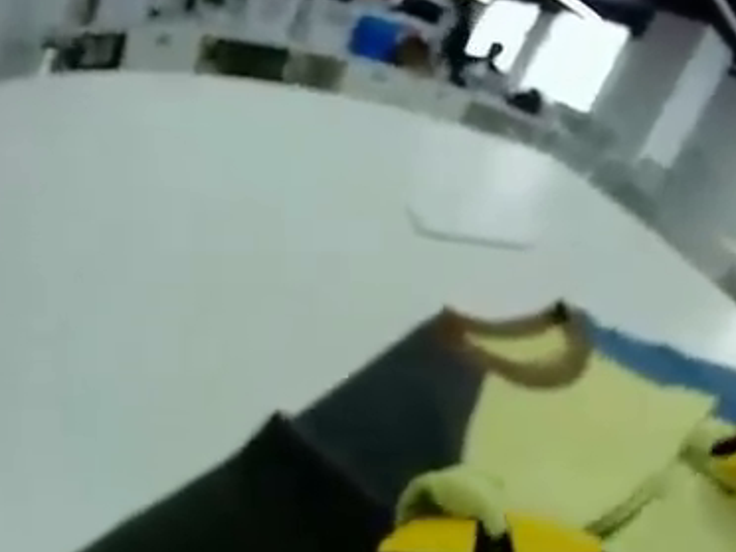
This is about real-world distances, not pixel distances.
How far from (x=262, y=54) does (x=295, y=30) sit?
2.802ft

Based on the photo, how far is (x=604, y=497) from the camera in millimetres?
162

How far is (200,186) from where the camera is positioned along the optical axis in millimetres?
343

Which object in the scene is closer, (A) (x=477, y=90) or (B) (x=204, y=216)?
(B) (x=204, y=216)

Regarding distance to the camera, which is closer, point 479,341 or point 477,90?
point 479,341

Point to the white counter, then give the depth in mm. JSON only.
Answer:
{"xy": [139, 307], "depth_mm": 210}

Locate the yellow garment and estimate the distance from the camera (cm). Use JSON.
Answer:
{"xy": [584, 436], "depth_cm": 20.5}

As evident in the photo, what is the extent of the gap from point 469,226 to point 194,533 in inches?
15.21

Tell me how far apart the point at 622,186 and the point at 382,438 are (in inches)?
137.74

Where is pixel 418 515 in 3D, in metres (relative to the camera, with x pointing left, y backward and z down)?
(-0.011, -0.104, 0.066)

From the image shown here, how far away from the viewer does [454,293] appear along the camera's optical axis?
12.26 inches

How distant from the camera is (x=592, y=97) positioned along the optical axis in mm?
4361

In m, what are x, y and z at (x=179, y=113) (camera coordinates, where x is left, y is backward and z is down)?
(0.266, -0.498, -0.218)

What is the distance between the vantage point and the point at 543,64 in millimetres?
5053

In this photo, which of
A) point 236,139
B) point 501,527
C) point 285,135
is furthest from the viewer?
point 285,135

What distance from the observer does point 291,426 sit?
0.539 ft

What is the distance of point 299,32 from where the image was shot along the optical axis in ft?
6.42

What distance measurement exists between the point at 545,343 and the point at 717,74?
493.9 cm

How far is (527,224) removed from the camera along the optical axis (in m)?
0.51
